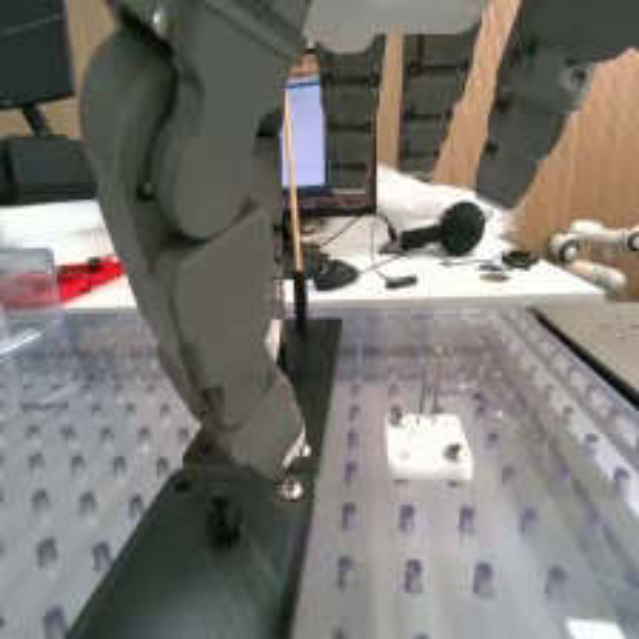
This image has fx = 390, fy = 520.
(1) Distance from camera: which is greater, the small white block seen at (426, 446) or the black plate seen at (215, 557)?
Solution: The small white block.
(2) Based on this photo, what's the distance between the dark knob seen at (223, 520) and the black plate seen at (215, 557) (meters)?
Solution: 0.010 m.
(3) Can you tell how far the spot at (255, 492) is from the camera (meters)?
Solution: 0.168 m.
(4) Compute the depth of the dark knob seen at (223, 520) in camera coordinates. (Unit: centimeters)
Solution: 14.5 cm.
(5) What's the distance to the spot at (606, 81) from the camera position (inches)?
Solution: 87.5 in.
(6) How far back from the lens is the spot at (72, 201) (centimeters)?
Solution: 118.0 cm.
